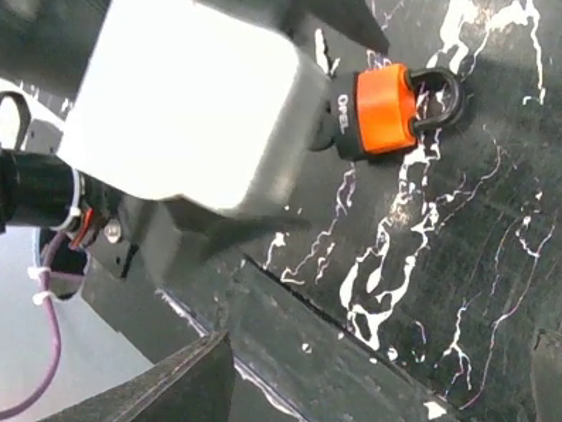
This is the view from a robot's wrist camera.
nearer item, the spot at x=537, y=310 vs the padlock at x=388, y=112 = The spot at x=537, y=310.
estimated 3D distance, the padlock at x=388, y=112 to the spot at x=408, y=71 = 25 mm.
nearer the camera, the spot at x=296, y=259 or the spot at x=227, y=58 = The spot at x=227, y=58.
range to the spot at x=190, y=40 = 139 mm.
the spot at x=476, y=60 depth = 306 mm.
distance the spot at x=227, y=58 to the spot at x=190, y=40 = 9 mm.
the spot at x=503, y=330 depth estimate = 286 mm.
